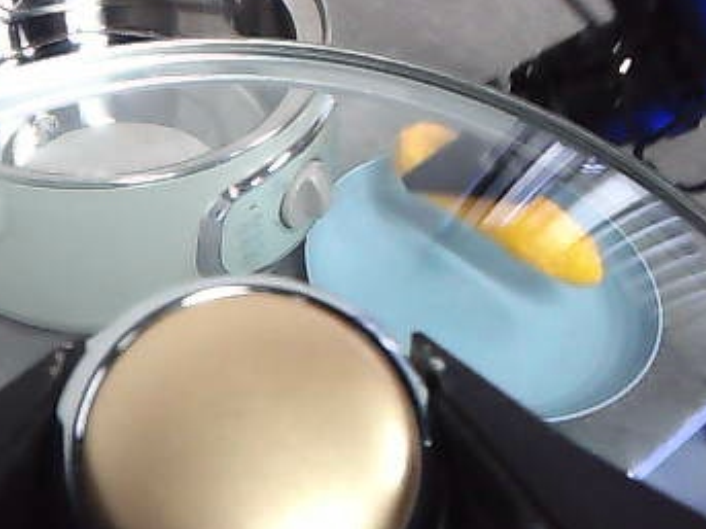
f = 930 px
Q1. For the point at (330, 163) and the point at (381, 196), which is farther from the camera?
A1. The point at (381, 196) is more distant.

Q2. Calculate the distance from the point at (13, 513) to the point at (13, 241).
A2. About 34.1 cm, straight-line.

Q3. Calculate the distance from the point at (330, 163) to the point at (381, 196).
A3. I'd say 11.0 cm.

